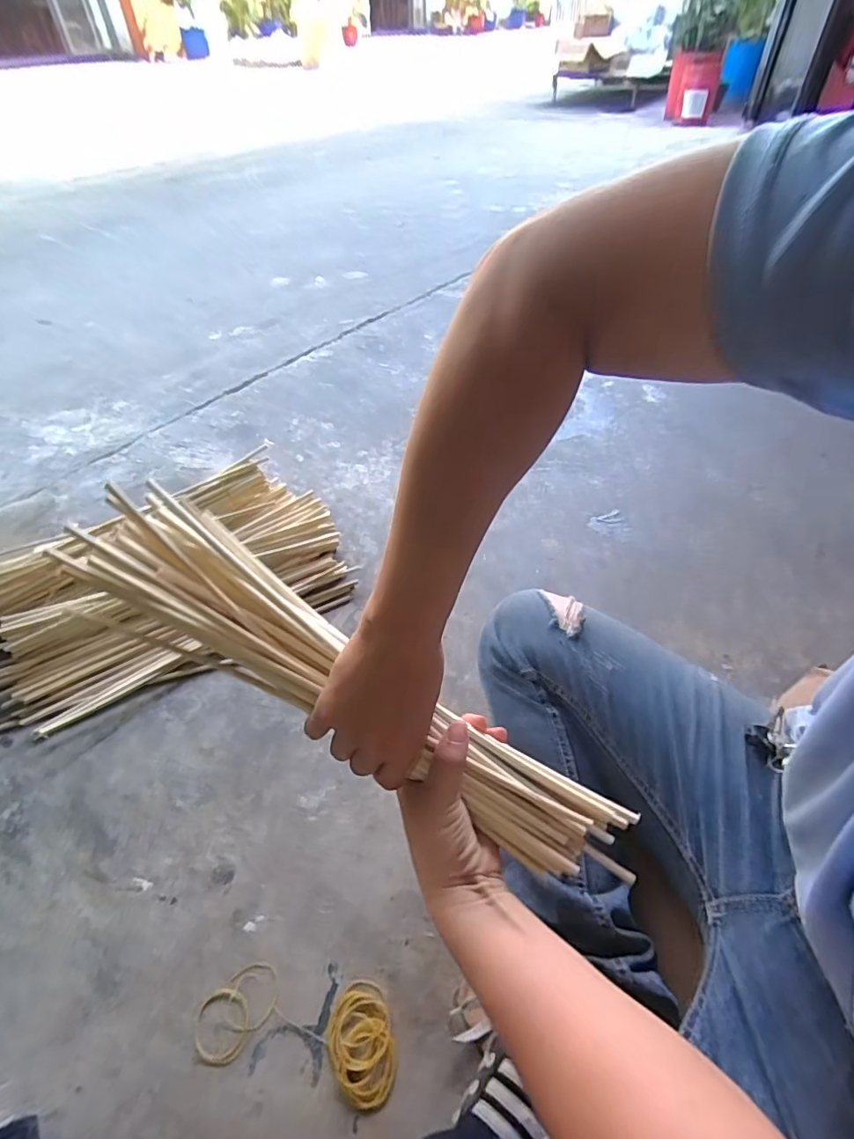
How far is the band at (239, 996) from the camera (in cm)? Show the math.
Endpoints: (268, 963), (238, 1034)
Real size ≈ 7.1 cm
Size in the image = sqrt((268 - 238)^2 + (1034 - 963)^2) = 77 px
Focal length ≈ 520 px
Depth = focal length * real size / size in the image = 520 * 7.1 / 77 = 47.9 cm
